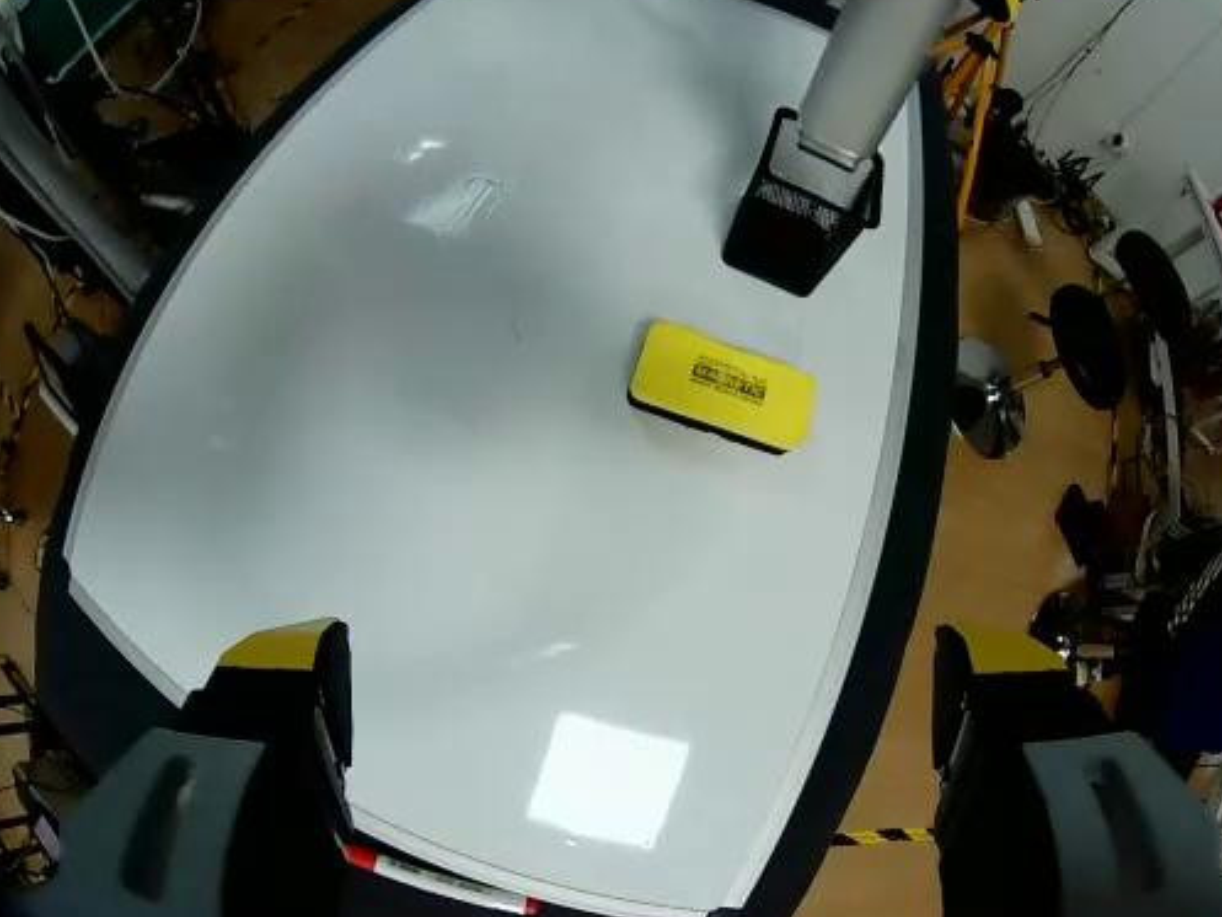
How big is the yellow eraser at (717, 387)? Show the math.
True size ~ 10.8 cm
Endpoints: (640, 360), (809, 420)
Size in pixels = sqrt((809 - 640)**2 + (420 - 360)**2) = 179 px
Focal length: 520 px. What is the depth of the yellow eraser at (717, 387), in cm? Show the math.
Distance from the camera = focal length * true size / size in pixels = 520 * 10.8 / 179 = 31.4 cm
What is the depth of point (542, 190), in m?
0.356
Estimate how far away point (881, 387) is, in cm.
34.8
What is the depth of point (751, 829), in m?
0.244
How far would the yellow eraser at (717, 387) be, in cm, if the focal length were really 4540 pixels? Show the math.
Distance from the camera = focal length * true size / size in pixels = 4540 * 10.8 / 179 = 273.9 cm
